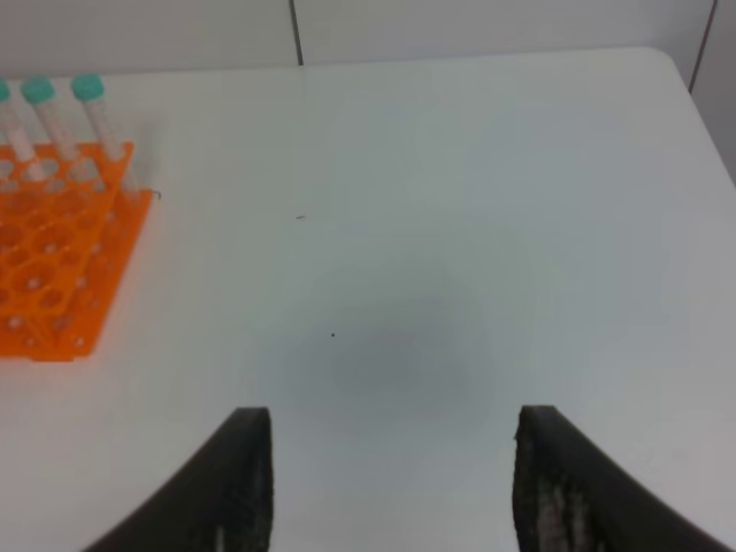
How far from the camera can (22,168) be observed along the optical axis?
1.730 ft

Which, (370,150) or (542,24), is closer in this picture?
(370,150)

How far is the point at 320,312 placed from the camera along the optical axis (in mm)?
488

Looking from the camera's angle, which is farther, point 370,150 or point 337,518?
point 370,150

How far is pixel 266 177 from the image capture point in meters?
0.60

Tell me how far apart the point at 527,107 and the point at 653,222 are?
0.18 meters

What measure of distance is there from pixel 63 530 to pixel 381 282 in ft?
0.82

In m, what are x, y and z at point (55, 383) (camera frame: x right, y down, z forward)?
(-0.205, 0.069, 0.460)

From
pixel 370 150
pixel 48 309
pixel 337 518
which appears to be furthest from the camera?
pixel 370 150

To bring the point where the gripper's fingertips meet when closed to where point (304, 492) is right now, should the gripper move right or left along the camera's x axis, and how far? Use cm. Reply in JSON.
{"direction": "left", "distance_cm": 4.0}

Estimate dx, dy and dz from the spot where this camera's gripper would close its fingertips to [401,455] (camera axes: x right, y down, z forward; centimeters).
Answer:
(1.6, 7.4, 28.6)

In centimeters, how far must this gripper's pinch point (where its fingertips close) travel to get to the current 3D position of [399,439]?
30.1

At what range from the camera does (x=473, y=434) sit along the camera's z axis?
0.41 meters

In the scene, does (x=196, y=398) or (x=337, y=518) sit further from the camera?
(x=196, y=398)

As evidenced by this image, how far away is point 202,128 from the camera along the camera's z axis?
651 mm

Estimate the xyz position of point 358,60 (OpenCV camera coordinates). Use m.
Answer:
(-0.013, -0.220, 0.714)

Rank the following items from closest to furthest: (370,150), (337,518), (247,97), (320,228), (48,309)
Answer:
1. (337,518)
2. (48,309)
3. (320,228)
4. (370,150)
5. (247,97)

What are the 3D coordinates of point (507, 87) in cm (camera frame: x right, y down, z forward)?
(13.0, -17.9, 66.8)

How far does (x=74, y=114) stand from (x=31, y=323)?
277 mm

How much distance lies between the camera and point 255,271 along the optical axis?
0.52 m

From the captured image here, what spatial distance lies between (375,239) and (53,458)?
0.859 feet

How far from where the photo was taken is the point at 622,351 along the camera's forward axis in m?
0.45

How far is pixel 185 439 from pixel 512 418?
0.20 meters

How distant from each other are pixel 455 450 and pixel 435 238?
18.0 cm

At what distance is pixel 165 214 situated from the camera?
0.57 metres

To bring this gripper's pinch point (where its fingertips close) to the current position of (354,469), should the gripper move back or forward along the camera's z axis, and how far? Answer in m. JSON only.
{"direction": "forward", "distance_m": 0.282}

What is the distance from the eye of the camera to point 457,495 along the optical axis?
1.274 ft
